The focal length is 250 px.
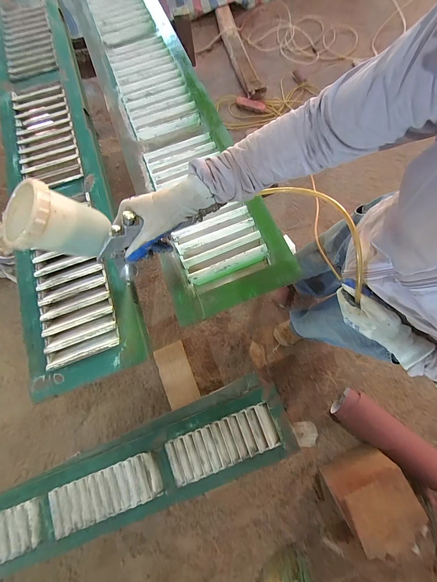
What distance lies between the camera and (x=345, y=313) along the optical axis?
0.425 m

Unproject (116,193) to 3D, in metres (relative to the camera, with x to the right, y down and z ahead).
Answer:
(-0.764, -0.760, 1.921)

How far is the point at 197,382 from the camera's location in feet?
4.388

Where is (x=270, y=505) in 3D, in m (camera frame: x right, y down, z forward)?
(0.247, 0.971, 1.203)

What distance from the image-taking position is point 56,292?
0.684 metres

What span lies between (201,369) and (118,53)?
1397 millimetres

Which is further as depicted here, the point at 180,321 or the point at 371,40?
the point at 371,40

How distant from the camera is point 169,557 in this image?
1222 mm

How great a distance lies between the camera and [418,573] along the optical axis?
1.096 m

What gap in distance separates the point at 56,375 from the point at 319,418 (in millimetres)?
1152

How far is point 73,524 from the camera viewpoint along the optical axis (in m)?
1.149

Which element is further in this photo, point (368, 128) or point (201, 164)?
point (201, 164)

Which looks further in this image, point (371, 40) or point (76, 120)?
point (371, 40)

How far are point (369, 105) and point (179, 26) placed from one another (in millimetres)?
1297

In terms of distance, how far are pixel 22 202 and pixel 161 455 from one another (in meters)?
1.215

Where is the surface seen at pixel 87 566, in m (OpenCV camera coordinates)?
(-0.566, 1.204, 1.236)

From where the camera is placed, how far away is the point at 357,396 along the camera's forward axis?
116.7 cm

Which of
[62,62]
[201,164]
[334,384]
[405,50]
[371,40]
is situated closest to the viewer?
[405,50]

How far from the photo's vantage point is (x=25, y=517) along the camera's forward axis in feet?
3.855

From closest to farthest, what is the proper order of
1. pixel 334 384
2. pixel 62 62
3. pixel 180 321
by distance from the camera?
pixel 180 321, pixel 62 62, pixel 334 384

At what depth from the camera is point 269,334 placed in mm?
1368

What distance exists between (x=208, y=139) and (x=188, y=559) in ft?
5.639

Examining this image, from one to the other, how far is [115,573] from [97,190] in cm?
161.5
